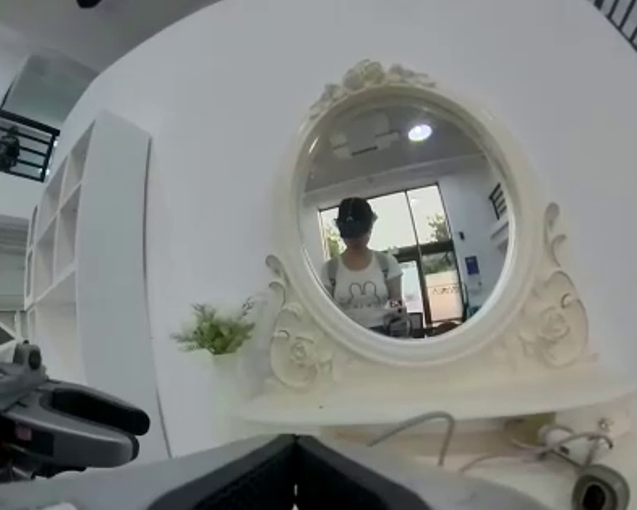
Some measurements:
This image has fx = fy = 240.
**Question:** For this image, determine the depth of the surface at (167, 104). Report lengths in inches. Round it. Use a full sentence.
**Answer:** The photo places the surface at (167, 104) at a depth of 37 inches.

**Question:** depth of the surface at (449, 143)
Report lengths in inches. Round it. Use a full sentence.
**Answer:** Looking through the camera, the surface at (449, 143) is about 21 inches away.

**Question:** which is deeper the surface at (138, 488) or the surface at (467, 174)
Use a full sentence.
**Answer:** Out of the surface at (138, 488) and the surface at (467, 174), the one further from the camera is the surface at (467, 174).

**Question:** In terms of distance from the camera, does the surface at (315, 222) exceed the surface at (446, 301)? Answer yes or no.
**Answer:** yes

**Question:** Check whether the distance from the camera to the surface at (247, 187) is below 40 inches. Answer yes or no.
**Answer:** yes

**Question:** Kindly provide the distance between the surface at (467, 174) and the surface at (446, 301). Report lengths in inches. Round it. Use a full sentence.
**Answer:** The surface at (467, 174) and the surface at (446, 301) sit about 11 inches from each other.

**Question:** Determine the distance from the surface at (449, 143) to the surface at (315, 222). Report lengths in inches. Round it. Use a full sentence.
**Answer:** The estimated distance from the surface at (315, 222) to the surface at (449, 143) is 14 inches.

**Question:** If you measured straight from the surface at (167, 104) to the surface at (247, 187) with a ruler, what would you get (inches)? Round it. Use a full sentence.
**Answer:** The 3D distance between the surface at (167, 104) and the surface at (247, 187) comes to 29 inches.

